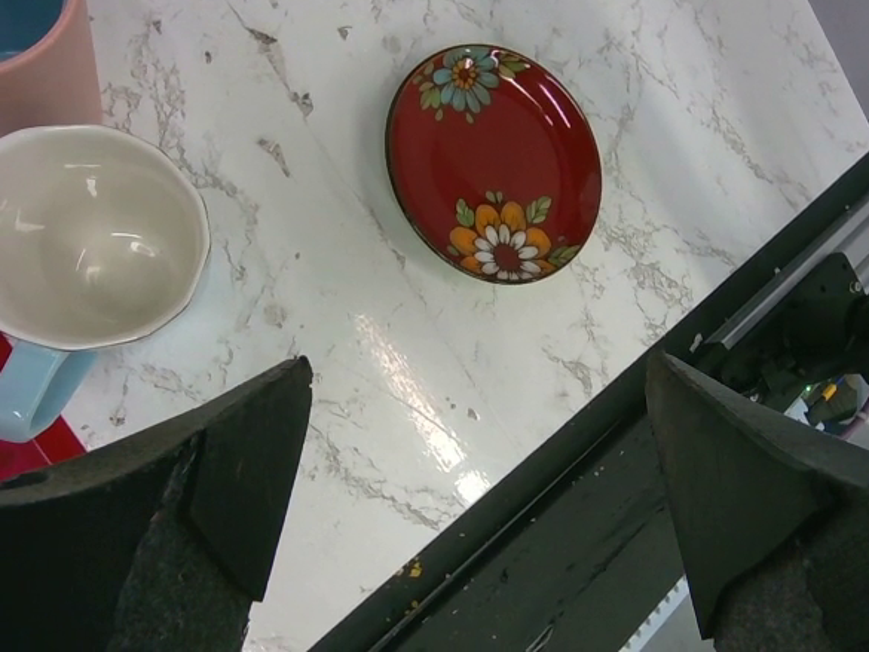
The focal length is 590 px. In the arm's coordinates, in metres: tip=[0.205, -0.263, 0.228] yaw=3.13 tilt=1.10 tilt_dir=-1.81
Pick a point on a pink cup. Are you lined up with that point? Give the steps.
Pink cup: at (48, 83)
Where the gripper would land if lowered straight down: (334, 388)
Gap right in the picture ≈ -0.127 m
Gap up in the picture ≈ 0.111 m
Picture right, in the arm's axes = (cos(yaw), sin(yaw)) = (cos(3.13), sin(3.13)) = (-1.000, 0.012)
Picture up, in the arm's axes = (-sin(yaw), cos(yaw)) = (-0.012, -1.000)
Move = gap right × picture right + gap up × picture up = -0.127 × (-1.000, 0.012) + 0.111 × (-0.012, -1.000) = (0.126, -0.113) m
Target = tip + move = (0.205, -0.263) + (0.126, -0.113) = (0.331, -0.376) m
Length of the move = √(0.126² + (-0.113)²) = 0.169 m
Lined up (within 0.02 m)? 0.169 ≥ 0.02, so no
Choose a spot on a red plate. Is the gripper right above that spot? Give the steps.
Red plate: at (493, 162)
Where the gripper would land if lowered straight down: (334, 388)
Gap right in the picture ≈ 0.096 m
Gap up in the picture ≈ 0.149 m
Picture right, in the arm's axes = (cos(yaw), sin(yaw)) = (cos(3.13), sin(3.13)) = (-1.000, 0.012)
Picture up, in the arm's axes = (-sin(yaw), cos(yaw)) = (-0.012, -1.000)
Move = gap right × picture right + gap up × picture up = 0.096 × (-1.000, 0.012) + 0.149 × (-0.012, -1.000) = (-0.098, -0.148) m
Target = tip + move = (0.205, -0.263) + (-0.098, -0.148) = (0.107, -0.411) m
Length of the move = √((-0.098)² + (-0.148)²) = 0.178 m
Lined up (within 0.02 m)? 0.178 ≥ 0.02, so no
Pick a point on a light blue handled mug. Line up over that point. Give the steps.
Light blue handled mug: at (104, 222)
Where the gripper would land if lowered straight down: (334, 388)
Gap right in the picture ≈ -0.122 m
Gap up in the picture ≈ 0.085 m
Picture right, in the arm's axes = (cos(yaw), sin(yaw)) = (cos(3.13), sin(3.13)) = (-1.000, 0.012)
Picture up, in the arm's axes = (-sin(yaw), cos(yaw)) = (-0.012, -1.000)
Move = gap right × picture right + gap up × picture up = -0.122 × (-1.000, 0.012) + 0.085 × (-0.012, -1.000) = (0.121, -0.086) m
Target = tip + move = (0.205, -0.263) + (0.121, -0.086) = (0.326, -0.349) m
Length of the move = √(0.121² + (-0.086)²) = 0.148 m
Lined up already (within 0.02 m)? 0.148 ≥ 0.02, so no
